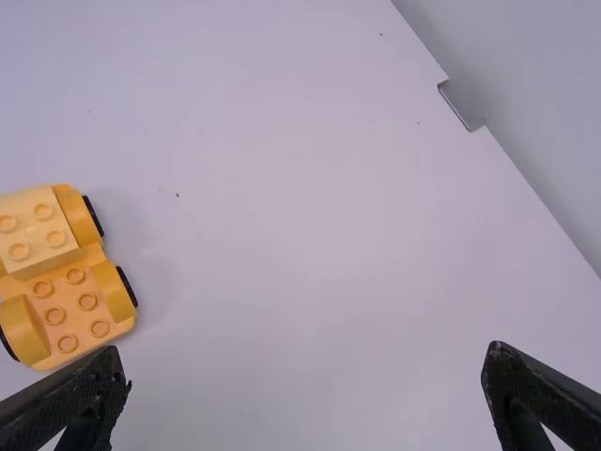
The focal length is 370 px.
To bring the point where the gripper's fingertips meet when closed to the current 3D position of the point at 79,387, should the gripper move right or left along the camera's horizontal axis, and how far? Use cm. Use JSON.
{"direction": "left", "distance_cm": 4.8}

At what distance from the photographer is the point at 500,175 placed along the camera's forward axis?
15.40 inches

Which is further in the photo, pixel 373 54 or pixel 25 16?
pixel 373 54

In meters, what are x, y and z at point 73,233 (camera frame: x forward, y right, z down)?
(0.195, -0.121, 0.002)

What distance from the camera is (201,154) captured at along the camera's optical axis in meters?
0.274

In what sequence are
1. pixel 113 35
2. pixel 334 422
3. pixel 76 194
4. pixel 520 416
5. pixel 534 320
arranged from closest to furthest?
pixel 520 416
pixel 76 194
pixel 334 422
pixel 113 35
pixel 534 320

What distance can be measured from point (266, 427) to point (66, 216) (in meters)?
0.168

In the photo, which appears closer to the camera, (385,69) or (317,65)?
(317,65)

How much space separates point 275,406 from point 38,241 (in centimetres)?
16.4

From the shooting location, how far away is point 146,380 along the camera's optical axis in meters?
0.212

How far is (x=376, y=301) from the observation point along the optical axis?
28.4cm

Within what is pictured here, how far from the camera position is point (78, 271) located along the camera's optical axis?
0.199 meters

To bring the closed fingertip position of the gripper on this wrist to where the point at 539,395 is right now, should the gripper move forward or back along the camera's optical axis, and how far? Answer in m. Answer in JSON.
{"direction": "back", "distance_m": 0.023}

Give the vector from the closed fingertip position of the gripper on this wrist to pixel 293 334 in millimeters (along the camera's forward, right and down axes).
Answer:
(157, -6, 37)

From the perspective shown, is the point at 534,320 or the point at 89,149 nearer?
the point at 89,149

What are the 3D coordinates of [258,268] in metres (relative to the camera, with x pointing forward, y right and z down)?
(0.259, -0.030, 0.027)

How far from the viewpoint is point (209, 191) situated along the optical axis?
26.6cm

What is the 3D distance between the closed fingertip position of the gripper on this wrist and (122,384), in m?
0.048

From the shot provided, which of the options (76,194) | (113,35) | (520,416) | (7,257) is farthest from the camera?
(113,35)

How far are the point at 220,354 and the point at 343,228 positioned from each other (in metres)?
0.133

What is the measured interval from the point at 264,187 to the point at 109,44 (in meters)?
0.160

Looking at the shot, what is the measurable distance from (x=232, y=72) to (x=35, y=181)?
170 mm

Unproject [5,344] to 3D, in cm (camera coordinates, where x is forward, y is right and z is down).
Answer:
(17.3, -14.1, 5.4)

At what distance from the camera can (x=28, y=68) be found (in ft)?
0.819

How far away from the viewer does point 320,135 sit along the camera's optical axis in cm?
32.0

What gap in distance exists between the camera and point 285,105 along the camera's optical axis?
0.318m

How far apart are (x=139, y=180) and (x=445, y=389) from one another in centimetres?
27.2
